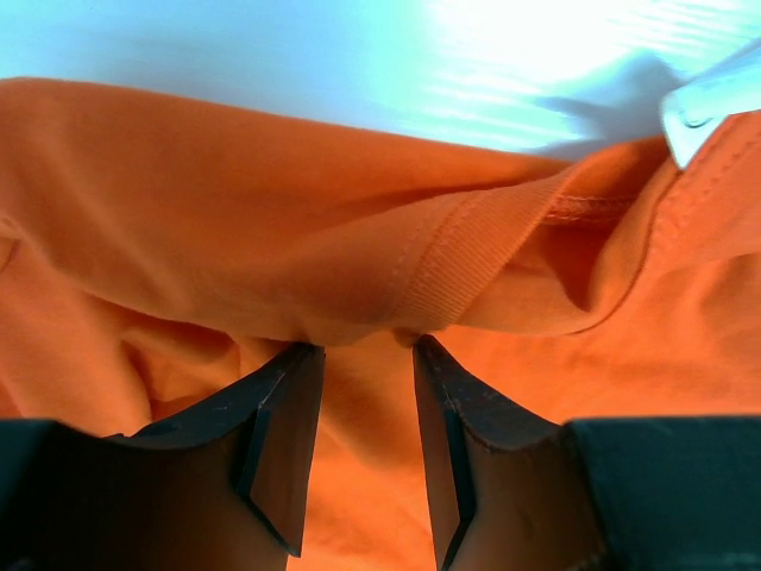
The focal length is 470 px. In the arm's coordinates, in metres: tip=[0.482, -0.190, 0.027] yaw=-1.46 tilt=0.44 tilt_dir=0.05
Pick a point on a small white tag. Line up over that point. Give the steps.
Small white tag: at (693, 110)
Going straight down, the gripper lands at: (365, 342)
Gap right in the image ≈ 0.070 m
Gap up in the image ≈ 0.072 m
Image right, in the arm's axes = (cos(yaw), sin(yaw)) = (cos(-1.46), sin(-1.46)) = (0.111, -0.994)
Image up, in the arm's axes = (-sin(yaw), cos(yaw)) = (0.994, 0.111)
Move = gap right × image right + gap up × image up = 0.070 × (0.111, -0.994) + 0.072 × (0.994, 0.111) = (0.079, -0.062) m
Goal = tip + move = (0.482, -0.190) + (0.079, -0.062) = (0.561, -0.252) m
Length of the move = √(0.079² + (-0.062)²) = 0.100 m
Lined up before moving (within 0.02 m)? 0.100 ≥ 0.02, so no
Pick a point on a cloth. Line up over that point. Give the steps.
Cloth: at (186, 237)
Going straight down, the gripper lands at: (365, 342)
Gap right in the image ≈ -0.041 m
Gap up in the image ≈ 0.044 m
Image right, in the arm's axes = (cos(yaw), sin(yaw)) = (cos(-1.46), sin(-1.46)) = (0.111, -0.994)
Image up, in the arm's axes = (-sin(yaw), cos(yaw)) = (0.994, 0.111)
Move = gap right × image right + gap up × image up = -0.041 × (0.111, -0.994) + 0.044 × (0.994, 0.111) = (0.039, 0.046) m
Goal = tip + move = (0.482, -0.190) + (0.039, 0.046) = (0.521, -0.144) m
Length of the move = √(0.039² + 0.046²) = 0.060 m
Lined up before moving (within 0.02 m)? 0.060 ≥ 0.02, so no
